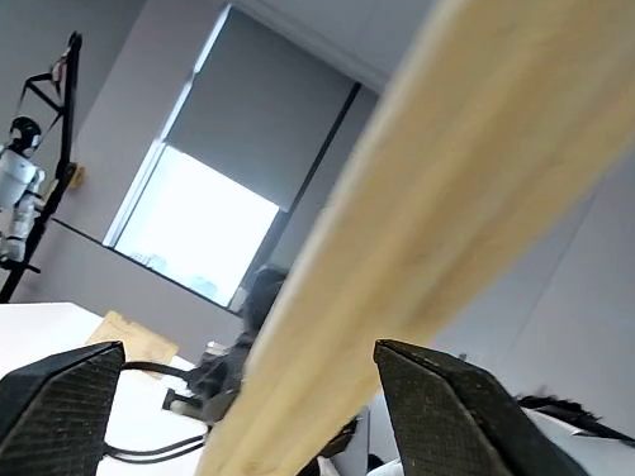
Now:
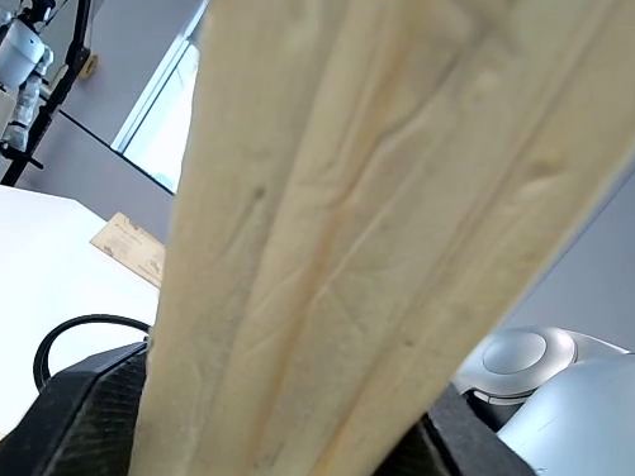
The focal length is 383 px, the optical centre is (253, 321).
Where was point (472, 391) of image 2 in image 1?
out of view
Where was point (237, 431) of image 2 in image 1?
out of view
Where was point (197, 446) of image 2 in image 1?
out of view
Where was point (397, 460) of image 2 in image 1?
on the gripper
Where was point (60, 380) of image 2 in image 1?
on the gripper
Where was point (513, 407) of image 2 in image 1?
out of view
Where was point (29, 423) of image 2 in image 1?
on the gripper
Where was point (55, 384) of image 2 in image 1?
on the gripper
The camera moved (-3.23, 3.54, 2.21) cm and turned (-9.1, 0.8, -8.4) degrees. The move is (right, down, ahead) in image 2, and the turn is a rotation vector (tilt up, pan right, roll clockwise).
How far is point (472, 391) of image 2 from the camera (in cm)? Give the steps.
In image 1: out of view, so can't triangulate
Depth ≈ 27.7 cm
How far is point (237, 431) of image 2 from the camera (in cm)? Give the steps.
In image 1: out of view, so can't triangulate
Depth ≈ 6.0 cm
